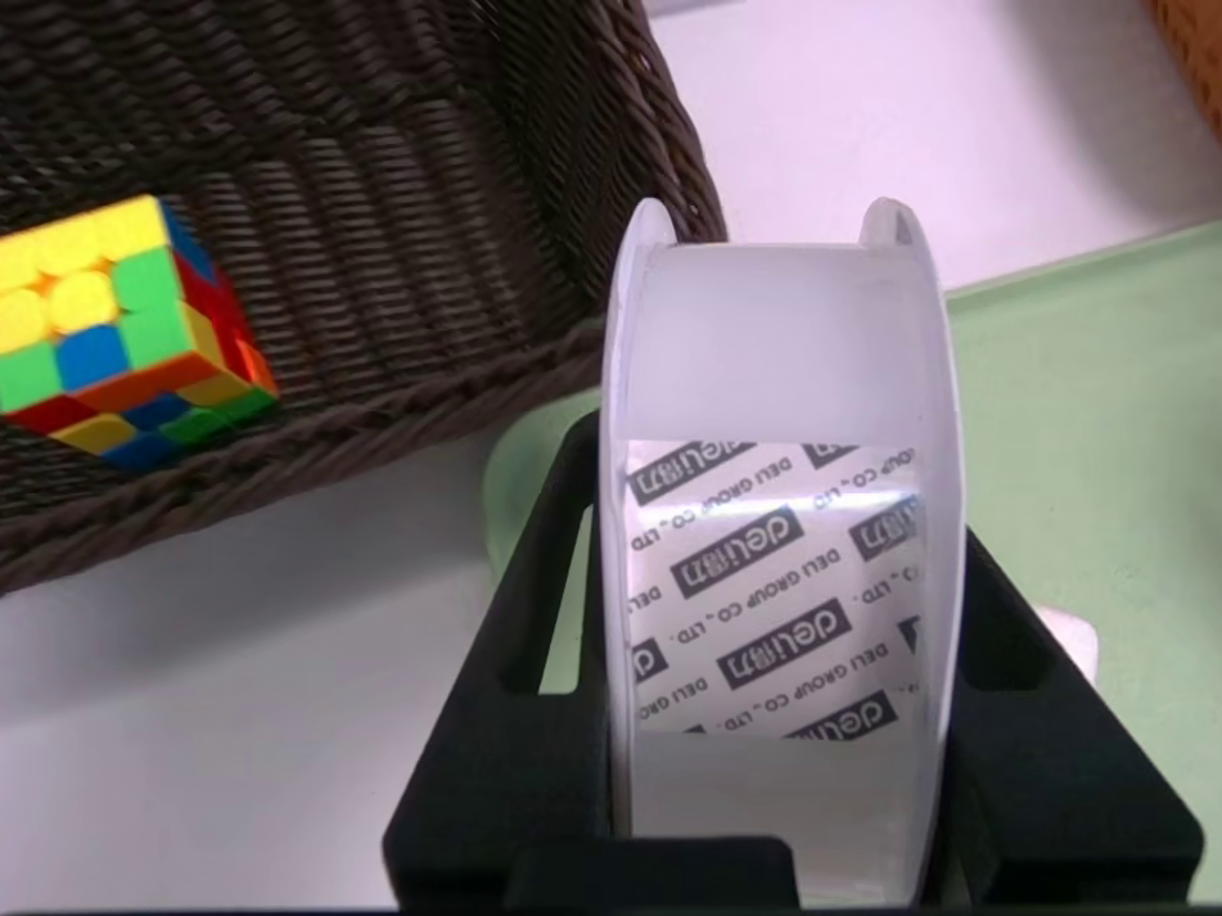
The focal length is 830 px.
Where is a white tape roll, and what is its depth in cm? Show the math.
Position in the image: (781, 415)
Edges: (603, 553), (963, 551)
Size in pixels = √((963 - 603)² + (553 - 551)²) = 360 px
Actual size ≈ 5.2 cm
Distance from the camera = focal length × actual size / size in pixels = 830 × 5.2 / 360 = 12.0 cm
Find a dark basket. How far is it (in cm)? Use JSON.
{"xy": [404, 152], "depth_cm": 32.3}
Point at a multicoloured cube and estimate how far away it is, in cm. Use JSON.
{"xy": [125, 364], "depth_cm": 23.2}
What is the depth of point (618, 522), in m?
0.12
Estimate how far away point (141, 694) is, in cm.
27.9
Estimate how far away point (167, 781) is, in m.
0.27
